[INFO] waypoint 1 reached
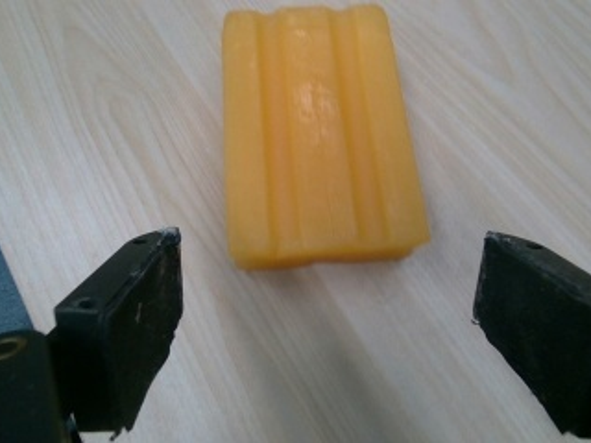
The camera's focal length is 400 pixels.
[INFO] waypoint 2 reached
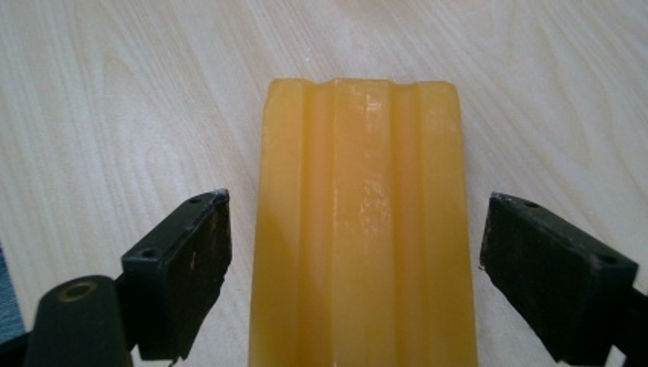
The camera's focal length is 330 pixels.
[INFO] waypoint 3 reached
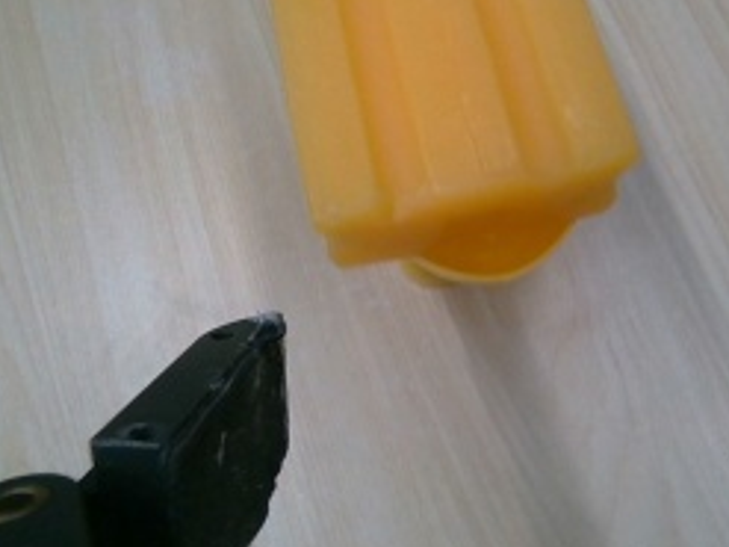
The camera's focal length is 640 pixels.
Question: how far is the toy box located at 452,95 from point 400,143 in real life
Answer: Looks like 0.6 inches.

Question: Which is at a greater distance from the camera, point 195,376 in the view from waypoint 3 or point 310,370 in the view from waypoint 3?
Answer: Point 310,370 in the view from waypoint 3 is farther.

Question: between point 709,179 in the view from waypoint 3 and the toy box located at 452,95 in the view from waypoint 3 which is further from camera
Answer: The more distant is point 709,179 in the view from waypoint 3.

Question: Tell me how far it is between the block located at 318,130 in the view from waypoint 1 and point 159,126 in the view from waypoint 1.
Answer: Close to 3.1 inches.

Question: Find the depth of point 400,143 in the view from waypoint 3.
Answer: The depth is 5.3 inches.

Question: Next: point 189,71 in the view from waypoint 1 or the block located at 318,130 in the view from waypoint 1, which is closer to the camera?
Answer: It's the block located at 318,130 in the view from waypoint 1.

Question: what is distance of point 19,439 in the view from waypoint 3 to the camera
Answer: It's 8.7 inches away.

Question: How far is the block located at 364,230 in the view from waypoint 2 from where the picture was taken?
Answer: Around 4.4 inches.

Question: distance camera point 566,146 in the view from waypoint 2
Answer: Depth: 5.7 inches.

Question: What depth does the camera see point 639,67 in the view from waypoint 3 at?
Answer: 9.2 inches.

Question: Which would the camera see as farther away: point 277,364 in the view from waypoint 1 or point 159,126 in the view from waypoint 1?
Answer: My answer is point 159,126 in the view from waypoint 1.

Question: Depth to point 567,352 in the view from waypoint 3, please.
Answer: Point 567,352 in the view from waypoint 3 sits about 7.9 inches away.

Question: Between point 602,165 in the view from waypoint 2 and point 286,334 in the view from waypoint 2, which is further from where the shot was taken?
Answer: Point 602,165 in the view from waypoint 2, it's more distant.

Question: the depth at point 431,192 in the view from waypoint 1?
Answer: Looks like 6.9 inches.

